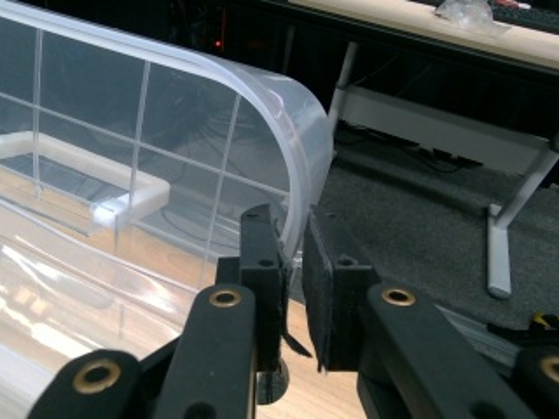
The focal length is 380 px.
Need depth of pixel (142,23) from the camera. Estimated at 142.3cm.
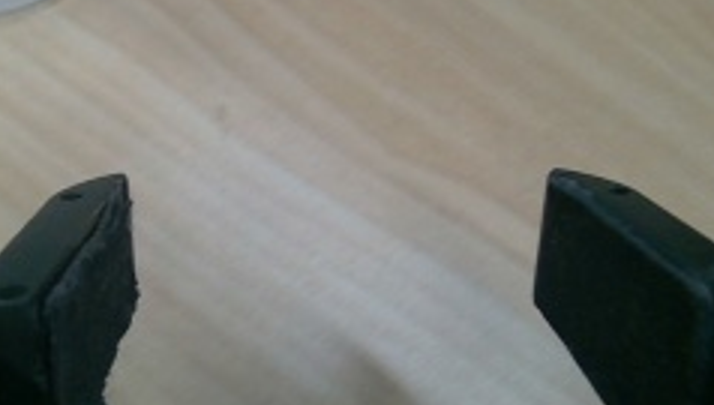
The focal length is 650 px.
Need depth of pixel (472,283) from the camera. Estimated at 14.9cm.
